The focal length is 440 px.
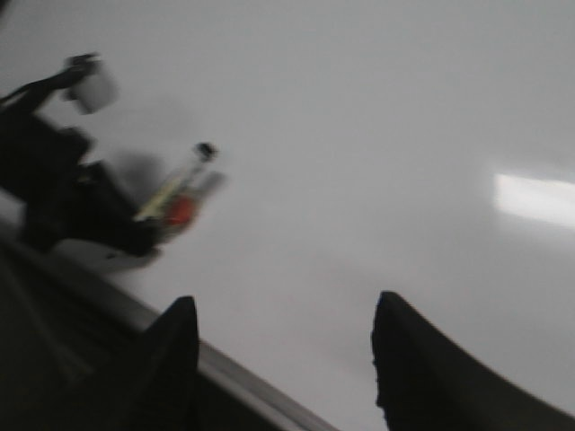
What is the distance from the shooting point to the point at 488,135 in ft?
0.916

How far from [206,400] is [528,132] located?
0.822ft

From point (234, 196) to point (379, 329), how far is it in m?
0.242

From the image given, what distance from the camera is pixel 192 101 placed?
0.407m

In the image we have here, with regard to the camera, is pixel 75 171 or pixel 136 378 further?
pixel 75 171

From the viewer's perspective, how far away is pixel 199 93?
1.344 ft

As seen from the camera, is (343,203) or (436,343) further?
(343,203)

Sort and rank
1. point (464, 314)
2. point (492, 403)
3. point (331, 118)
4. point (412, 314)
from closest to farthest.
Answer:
point (492, 403) → point (412, 314) → point (464, 314) → point (331, 118)

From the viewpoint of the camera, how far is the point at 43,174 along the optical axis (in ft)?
0.883

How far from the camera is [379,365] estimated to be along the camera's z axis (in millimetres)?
109

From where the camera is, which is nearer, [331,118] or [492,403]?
[492,403]

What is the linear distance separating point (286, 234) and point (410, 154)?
102 millimetres

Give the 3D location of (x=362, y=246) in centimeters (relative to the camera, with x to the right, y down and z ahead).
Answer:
(4.7, 2.6, 28.7)

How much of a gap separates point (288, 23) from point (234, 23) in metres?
0.064

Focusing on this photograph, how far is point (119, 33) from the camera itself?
50.6 centimetres

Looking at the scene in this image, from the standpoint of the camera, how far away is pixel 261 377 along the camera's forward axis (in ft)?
0.855

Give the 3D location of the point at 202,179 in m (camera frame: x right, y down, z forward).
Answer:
(-0.072, -0.022, 0.356)

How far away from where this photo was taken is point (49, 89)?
28.8 cm

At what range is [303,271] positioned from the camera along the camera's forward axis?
0.290 m

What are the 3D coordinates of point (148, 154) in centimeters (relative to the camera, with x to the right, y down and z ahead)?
(-12.5, -4.5, 38.7)

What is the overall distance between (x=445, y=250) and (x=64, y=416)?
0.776 feet

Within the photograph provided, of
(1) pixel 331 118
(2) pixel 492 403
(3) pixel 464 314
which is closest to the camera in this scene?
(2) pixel 492 403

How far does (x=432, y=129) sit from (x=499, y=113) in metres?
0.042
